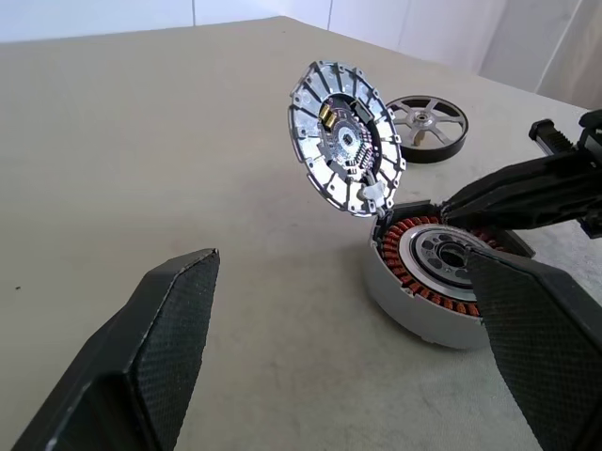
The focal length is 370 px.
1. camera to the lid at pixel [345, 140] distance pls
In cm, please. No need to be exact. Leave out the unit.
20
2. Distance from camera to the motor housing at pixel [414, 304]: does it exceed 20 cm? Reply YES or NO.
NO
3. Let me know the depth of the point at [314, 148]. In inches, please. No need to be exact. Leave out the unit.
7
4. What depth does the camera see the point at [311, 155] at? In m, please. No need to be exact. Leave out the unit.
0.17
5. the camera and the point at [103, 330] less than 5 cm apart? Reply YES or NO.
NO
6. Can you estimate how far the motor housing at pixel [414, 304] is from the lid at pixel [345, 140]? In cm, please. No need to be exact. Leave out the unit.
9
